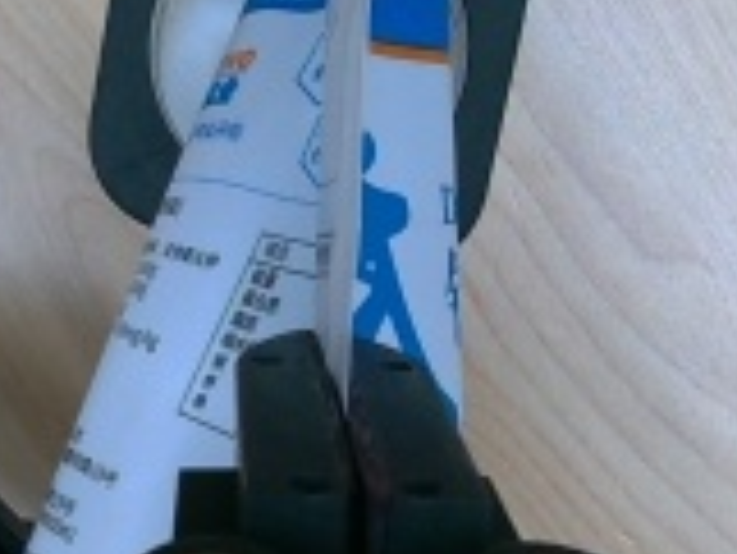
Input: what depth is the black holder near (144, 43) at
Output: 0.178 metres
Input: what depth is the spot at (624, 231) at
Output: 0.271 metres
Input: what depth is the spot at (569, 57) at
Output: 0.269 metres
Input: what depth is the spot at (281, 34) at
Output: 0.154 metres
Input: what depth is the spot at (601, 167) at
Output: 0.270 metres
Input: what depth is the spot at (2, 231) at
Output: 0.255 metres
